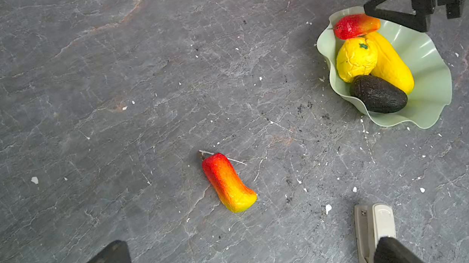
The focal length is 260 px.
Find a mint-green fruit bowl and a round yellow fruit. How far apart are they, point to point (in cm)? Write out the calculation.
Mint-green fruit bowl: at (429, 97), depth ≈ 42.3 cm
Round yellow fruit: at (358, 53), depth ≈ 41.0 cm
Gap across the image ≈ 14.0 cm
Depth gap = 42.3 - 41.0 = 1.3 cm
Straight-line distance = √(gap across the image² + depth gap²) = √(14.0² + 1.3²) = 14.1 cm
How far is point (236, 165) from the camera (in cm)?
36.0
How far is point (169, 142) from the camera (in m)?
0.360
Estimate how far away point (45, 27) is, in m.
0.407
